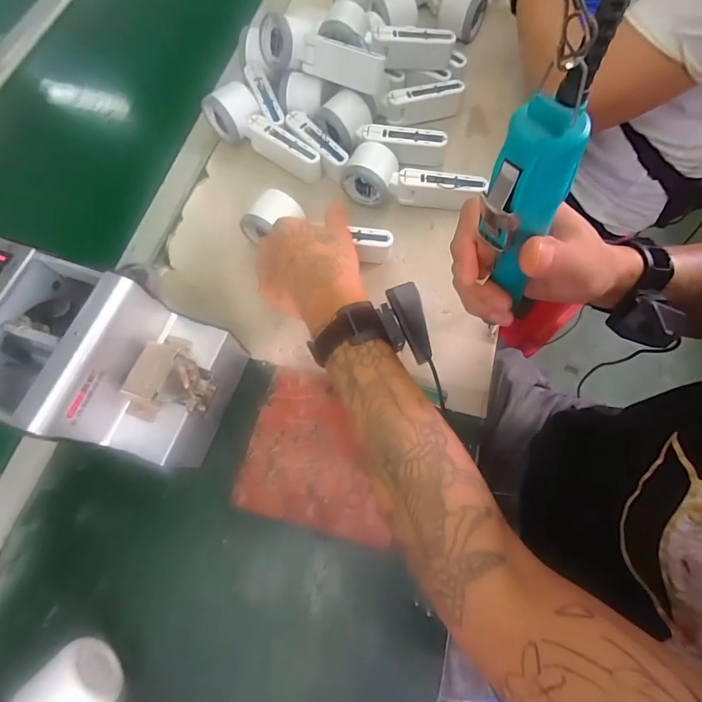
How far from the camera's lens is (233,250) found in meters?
0.474

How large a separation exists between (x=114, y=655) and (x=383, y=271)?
42.0 cm

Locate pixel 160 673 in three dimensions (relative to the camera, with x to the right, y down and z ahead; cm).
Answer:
(-15.0, 25.6, 34.1)

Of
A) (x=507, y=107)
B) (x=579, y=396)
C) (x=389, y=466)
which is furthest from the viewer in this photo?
(x=579, y=396)

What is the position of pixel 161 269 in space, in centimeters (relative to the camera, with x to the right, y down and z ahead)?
(-21.5, -9.5, 47.0)

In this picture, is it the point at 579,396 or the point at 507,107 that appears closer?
the point at 507,107

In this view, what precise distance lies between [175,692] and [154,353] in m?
0.269

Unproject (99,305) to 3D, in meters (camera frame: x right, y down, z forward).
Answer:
(-0.182, -0.034, 0.303)

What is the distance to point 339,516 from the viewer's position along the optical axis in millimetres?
346

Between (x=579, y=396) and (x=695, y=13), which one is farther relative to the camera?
(x=579, y=396)

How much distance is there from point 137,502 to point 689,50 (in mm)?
695

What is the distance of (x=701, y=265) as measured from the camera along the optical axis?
1.037 feet

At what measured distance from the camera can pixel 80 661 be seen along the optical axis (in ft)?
1.068

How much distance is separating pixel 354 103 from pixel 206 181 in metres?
0.205

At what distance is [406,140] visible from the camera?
463 millimetres

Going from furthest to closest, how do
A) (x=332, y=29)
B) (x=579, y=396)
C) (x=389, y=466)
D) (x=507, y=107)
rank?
(x=579, y=396)
(x=507, y=107)
(x=332, y=29)
(x=389, y=466)

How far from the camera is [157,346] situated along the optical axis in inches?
13.28

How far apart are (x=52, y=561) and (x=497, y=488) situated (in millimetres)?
464

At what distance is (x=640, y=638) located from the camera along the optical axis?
7.57 inches

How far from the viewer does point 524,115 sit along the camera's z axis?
0.162 m

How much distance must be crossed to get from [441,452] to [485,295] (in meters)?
0.110

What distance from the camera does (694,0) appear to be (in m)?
0.348

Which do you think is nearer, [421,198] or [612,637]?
[612,637]
